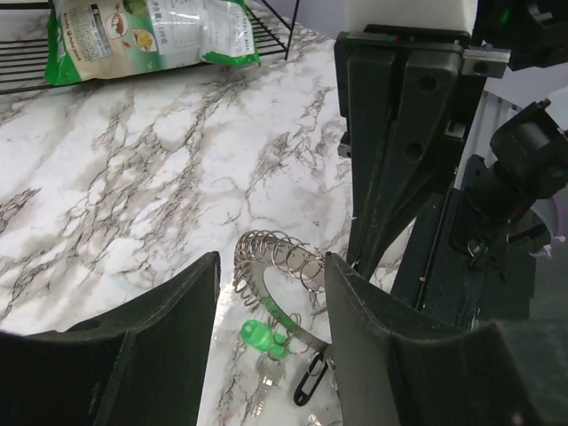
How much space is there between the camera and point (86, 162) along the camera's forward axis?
15.42 inches

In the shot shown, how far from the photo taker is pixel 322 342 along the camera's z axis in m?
0.323

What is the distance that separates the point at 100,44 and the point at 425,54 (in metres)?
0.399

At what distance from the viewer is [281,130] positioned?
19.33 inches

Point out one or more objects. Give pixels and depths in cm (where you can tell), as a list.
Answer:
- black clip (309,382): 31.0 cm
- green key (257,335): 31.9 cm
- ring (275,266)

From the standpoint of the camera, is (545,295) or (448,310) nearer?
(448,310)

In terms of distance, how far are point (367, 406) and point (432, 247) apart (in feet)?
1.307

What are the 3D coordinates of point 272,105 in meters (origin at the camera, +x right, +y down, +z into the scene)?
(-0.020, -0.167, 0.519)

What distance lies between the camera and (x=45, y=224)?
34.1cm

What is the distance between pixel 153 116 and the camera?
0.453 meters

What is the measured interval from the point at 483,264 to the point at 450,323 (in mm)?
99

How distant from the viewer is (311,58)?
0.616 m

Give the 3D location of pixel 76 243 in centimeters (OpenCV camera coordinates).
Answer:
(-20.5, 2.6, 33.7)

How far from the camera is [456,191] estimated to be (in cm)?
49.3

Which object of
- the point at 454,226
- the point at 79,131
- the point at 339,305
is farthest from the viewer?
the point at 454,226

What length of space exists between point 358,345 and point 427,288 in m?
0.354

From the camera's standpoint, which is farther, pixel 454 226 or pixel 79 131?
pixel 454 226

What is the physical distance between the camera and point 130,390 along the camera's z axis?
0.063 metres
